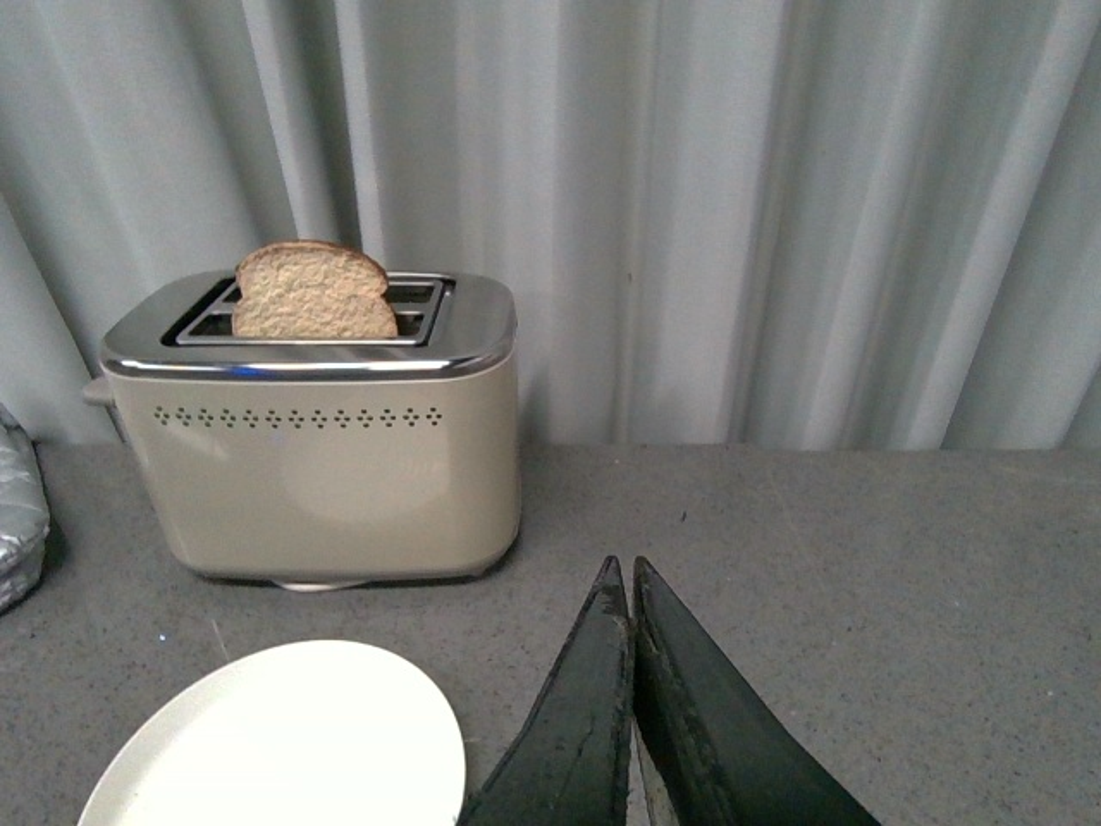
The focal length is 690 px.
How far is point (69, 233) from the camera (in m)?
0.574
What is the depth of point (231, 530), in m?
0.451
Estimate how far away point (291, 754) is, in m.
0.376
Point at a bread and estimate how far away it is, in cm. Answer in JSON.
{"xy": [303, 288], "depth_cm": 42.5}
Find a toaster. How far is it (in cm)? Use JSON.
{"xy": [312, 465], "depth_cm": 42.1}
